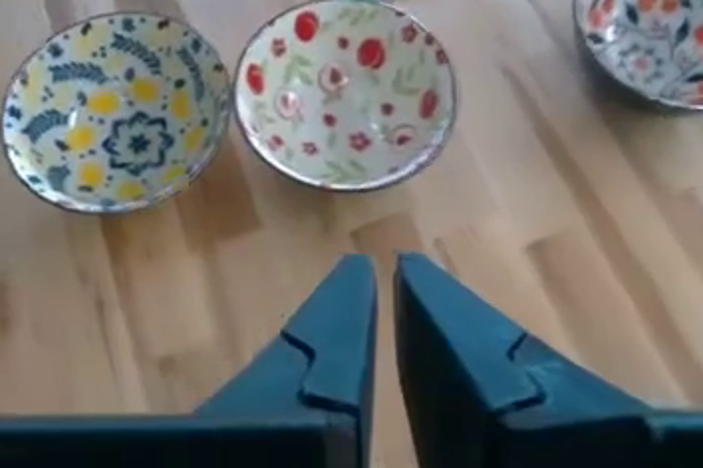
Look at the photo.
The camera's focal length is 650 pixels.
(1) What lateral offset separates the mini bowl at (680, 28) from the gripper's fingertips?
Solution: right by 21.8 cm
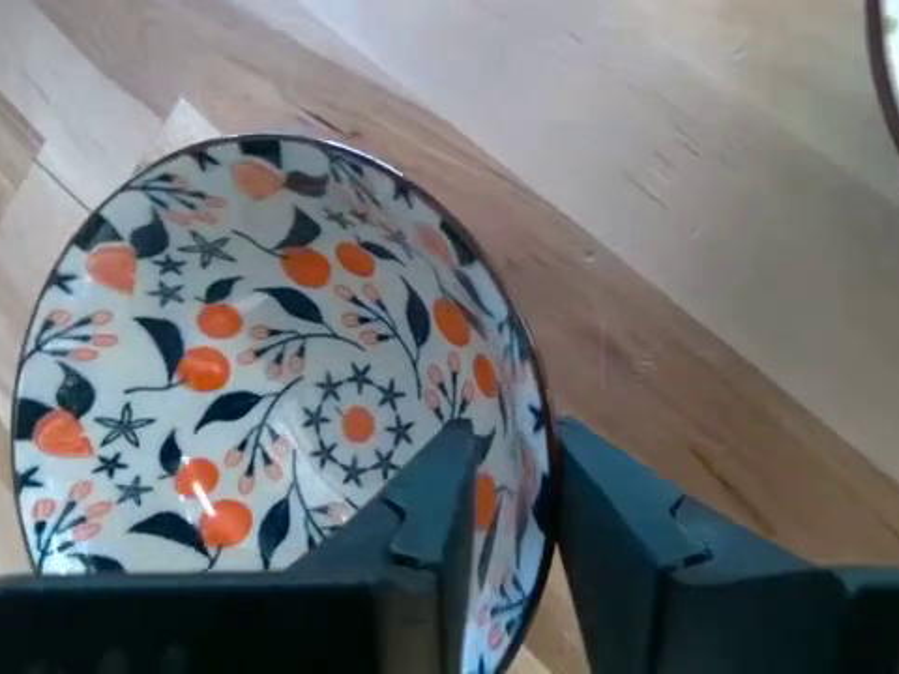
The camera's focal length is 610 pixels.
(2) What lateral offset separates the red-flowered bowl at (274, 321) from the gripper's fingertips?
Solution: left by 5.7 cm
